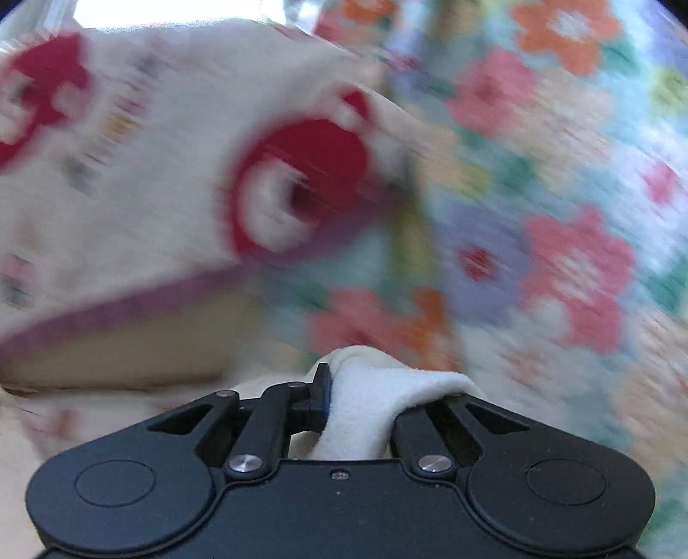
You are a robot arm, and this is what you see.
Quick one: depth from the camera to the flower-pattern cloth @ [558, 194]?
about 11.2 in
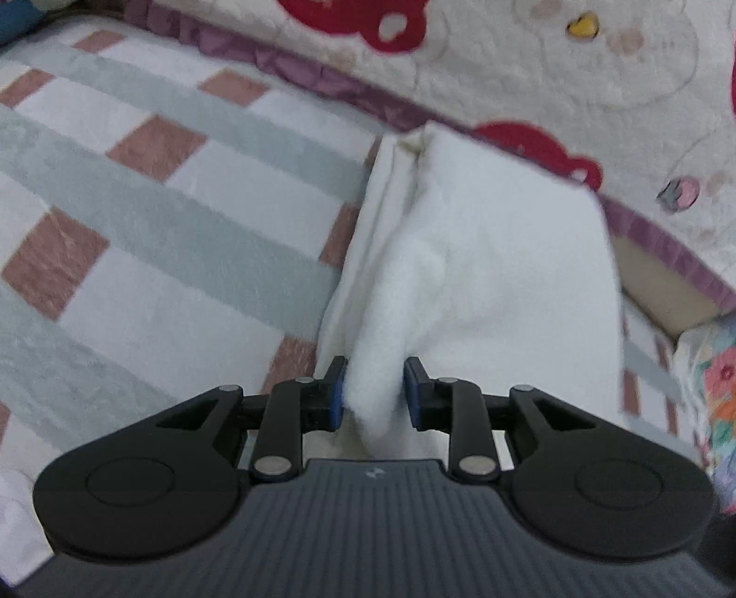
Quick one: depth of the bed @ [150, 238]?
about 7.8 in
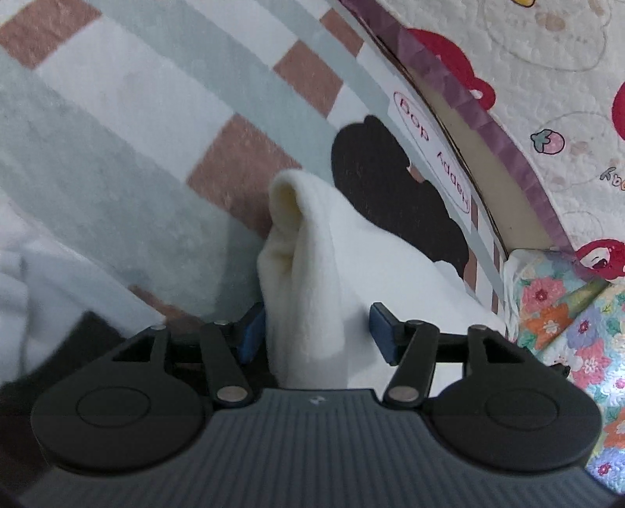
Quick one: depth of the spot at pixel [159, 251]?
about 5.0 in
